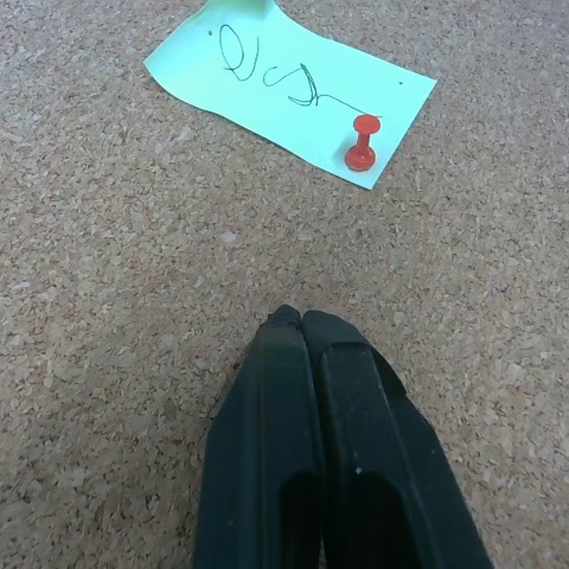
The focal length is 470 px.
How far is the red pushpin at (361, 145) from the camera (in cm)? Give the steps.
Actual span ~ 1.5 cm
Endpoints: (358, 171), (366, 113)
Apparent span = sqrt((366 - 358)**2 + (171 - 113)**2) = 59 px
Distance from the camera = focal length * actual span / apparent span = 470 * 1.5 / 59 = 11.9 cm
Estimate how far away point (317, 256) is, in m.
0.115
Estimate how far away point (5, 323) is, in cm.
10.2
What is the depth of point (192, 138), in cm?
12.9
